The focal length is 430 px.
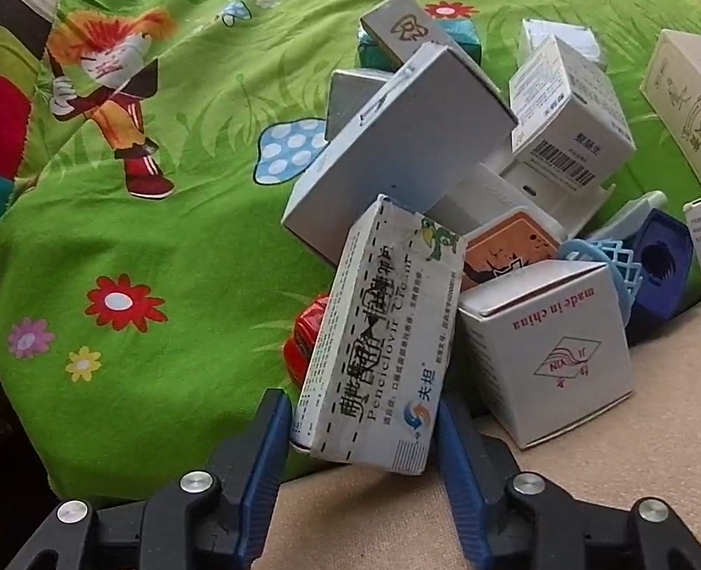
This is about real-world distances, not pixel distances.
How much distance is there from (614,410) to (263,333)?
12.9 centimetres

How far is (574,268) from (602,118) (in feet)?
0.256

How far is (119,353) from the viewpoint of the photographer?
0.494ft

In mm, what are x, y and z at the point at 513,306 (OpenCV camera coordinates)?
(40, 5, 102)

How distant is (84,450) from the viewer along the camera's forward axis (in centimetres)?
13.5

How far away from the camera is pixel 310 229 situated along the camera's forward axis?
149 millimetres

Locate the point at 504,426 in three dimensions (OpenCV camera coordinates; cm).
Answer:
(4.4, 4.0, 11.3)

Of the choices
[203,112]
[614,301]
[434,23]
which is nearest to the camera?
[614,301]

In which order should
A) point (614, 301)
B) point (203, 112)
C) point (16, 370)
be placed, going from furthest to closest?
point (203, 112) > point (16, 370) > point (614, 301)

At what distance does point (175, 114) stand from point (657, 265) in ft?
0.905

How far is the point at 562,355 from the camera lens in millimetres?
103

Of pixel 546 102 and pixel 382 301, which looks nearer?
pixel 382 301

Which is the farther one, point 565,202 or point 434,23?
point 434,23

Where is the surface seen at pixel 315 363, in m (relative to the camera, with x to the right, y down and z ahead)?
(-0.010, 0.021, 0.114)

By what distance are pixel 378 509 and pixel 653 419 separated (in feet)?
0.267

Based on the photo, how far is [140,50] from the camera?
11.27 inches

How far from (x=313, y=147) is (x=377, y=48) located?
2.69 inches

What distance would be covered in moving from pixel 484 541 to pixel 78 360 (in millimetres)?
158

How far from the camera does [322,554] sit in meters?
0.100

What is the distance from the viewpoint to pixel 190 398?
145 mm

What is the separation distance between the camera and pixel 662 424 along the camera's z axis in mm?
90

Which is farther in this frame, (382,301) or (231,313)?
(231,313)

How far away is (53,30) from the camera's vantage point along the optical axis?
23.6 cm
